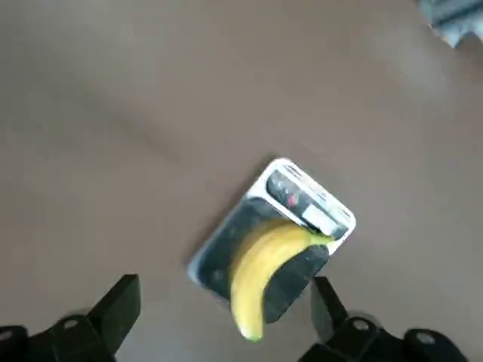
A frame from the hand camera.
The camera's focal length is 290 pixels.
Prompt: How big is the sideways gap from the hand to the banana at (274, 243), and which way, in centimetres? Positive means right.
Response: 4.2

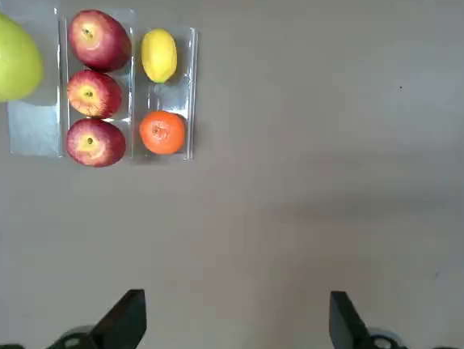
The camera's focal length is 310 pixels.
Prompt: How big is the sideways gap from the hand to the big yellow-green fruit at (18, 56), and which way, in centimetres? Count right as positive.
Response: -29.3

